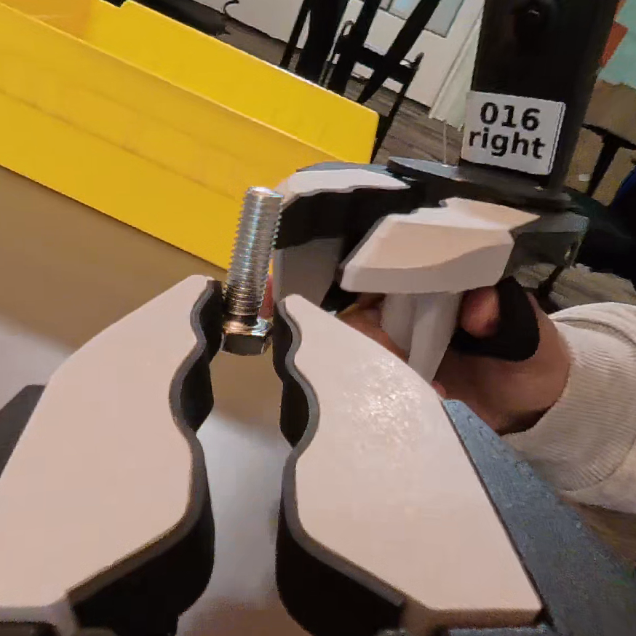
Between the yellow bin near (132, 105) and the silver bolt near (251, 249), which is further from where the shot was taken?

The yellow bin.

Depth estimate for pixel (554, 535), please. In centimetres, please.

7.4 centimetres or so.

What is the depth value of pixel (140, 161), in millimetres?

Approximately 362 millimetres.

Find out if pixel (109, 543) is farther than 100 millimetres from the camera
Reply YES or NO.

NO.

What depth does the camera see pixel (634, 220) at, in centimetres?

I'd estimate 218.6 centimetres.

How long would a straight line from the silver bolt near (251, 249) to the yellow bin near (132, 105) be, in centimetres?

approx 25.9 centimetres

